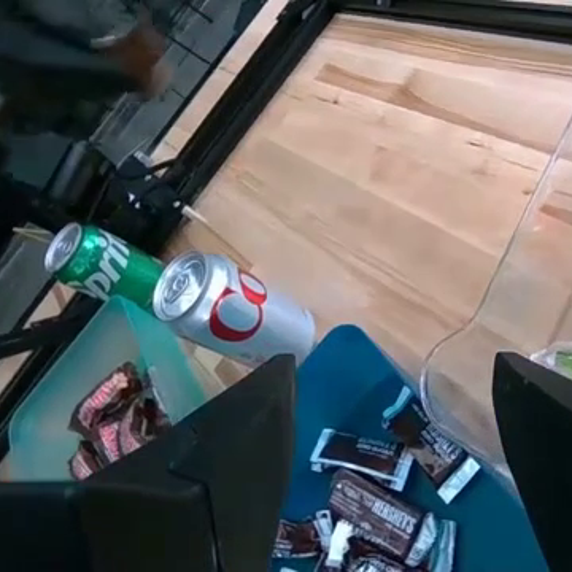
[request] In the camera image, which side of the blue tray seen at <351, 382> is the gripper on: left or right? Format: JSON
[reply] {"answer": "right"}
[request] gripper needs to avoid the chocolate bar seen at <450, 467> — move left or right? Format: JSON
[reply] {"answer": "left"}
[request] The dark red-brown candy bar seen at <394, 525> remains still. In the picture, must the blue tray seen at <351, 382> travel down or up to get to it? Format: JSON
[reply] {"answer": "down"}
[request] Advancing 5 inches: do the gripper fingertips pass the blue tray seen at <351, 382>? Format: JSON
[reply] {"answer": false}
[request] Does the dark red-brown candy bar seen at <394, 525> have to move left or right to be centred horizontally in the picture? Format: JSON
[reply] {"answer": "left"}
